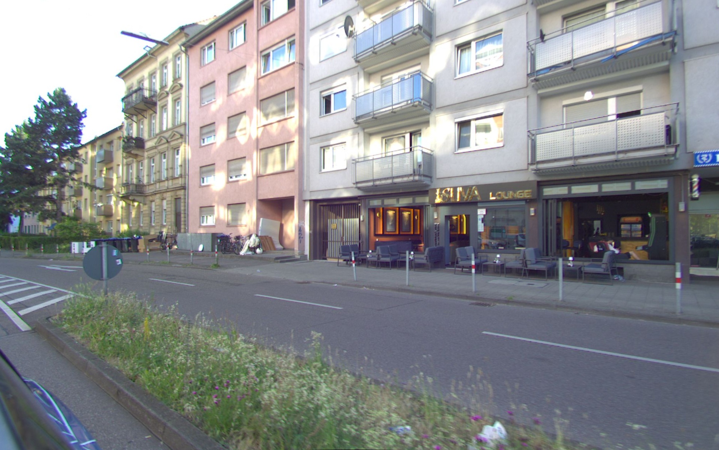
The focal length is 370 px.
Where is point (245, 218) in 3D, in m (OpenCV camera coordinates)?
(-6.87, -0.35, 23.62)

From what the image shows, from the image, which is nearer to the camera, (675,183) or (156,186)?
(675,183)

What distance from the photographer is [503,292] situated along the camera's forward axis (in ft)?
31.0

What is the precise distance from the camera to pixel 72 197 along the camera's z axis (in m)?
46.1

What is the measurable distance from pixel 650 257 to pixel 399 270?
889 cm

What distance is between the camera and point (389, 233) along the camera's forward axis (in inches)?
739

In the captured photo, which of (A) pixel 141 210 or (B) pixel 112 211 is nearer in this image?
(A) pixel 141 210

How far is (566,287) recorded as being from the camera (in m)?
9.89

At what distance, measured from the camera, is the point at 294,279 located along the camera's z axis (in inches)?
526

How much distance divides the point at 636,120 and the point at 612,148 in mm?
1523

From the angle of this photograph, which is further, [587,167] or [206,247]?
[206,247]

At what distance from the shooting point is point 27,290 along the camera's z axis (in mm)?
10403

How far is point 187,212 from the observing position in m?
28.6

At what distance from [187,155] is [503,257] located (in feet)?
80.2

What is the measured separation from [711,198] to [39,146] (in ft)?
160

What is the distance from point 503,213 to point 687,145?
17.2 feet

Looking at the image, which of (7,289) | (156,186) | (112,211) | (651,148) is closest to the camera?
(651,148)

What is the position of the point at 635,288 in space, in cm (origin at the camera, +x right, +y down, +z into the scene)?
(726, 162, 963)

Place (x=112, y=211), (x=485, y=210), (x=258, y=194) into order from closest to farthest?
(x=485, y=210)
(x=258, y=194)
(x=112, y=211)

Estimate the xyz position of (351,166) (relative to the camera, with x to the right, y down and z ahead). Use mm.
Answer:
(-105, -2649, 17763)

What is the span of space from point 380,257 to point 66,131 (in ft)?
115

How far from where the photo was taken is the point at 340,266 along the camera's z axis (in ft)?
56.1

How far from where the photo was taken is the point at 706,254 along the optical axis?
1315 centimetres
